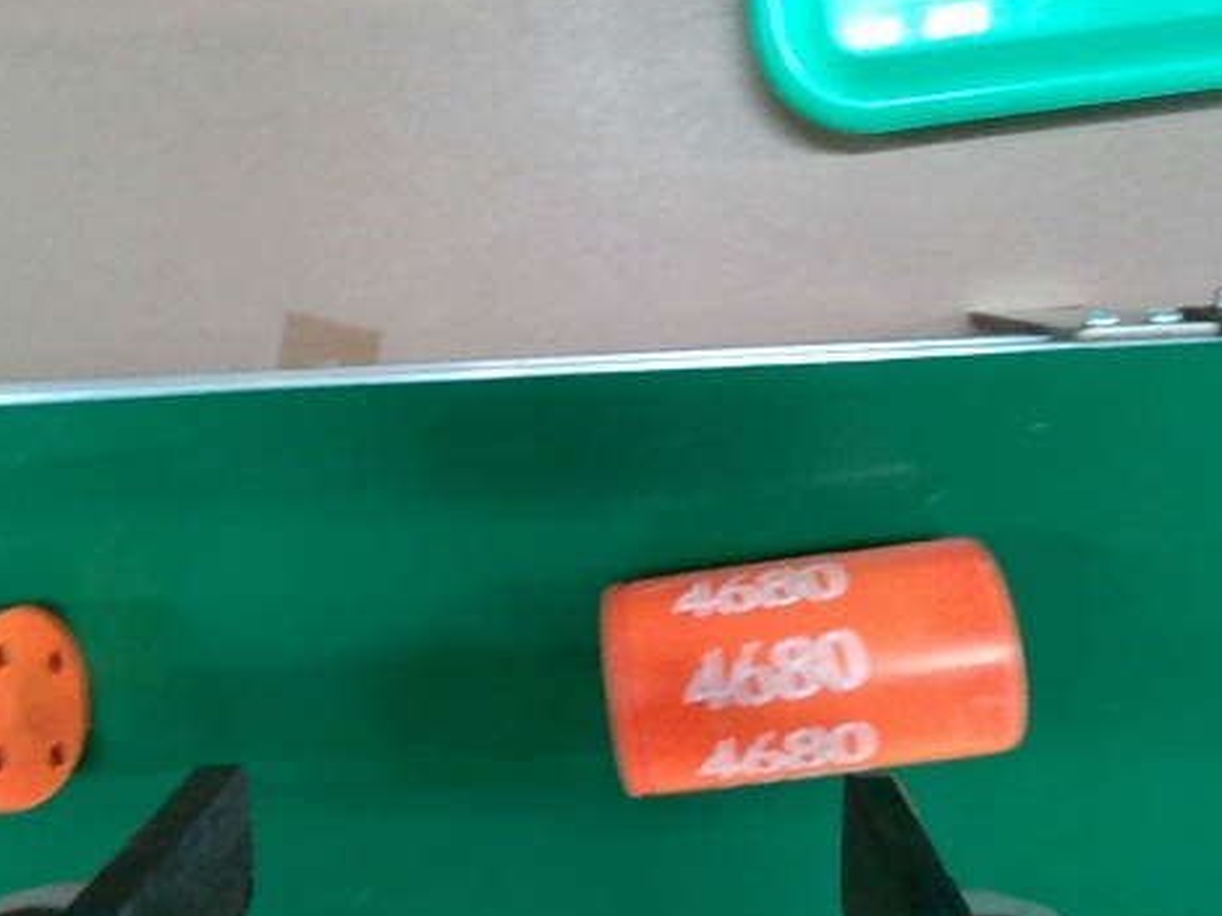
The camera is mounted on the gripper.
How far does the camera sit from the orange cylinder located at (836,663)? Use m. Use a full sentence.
In camera coordinates, the orange cylinder located at (836,663) has a depth of 0.205 m.

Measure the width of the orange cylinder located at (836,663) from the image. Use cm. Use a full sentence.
The width across the orange cylinder located at (836,663) works out to 4.5 cm.

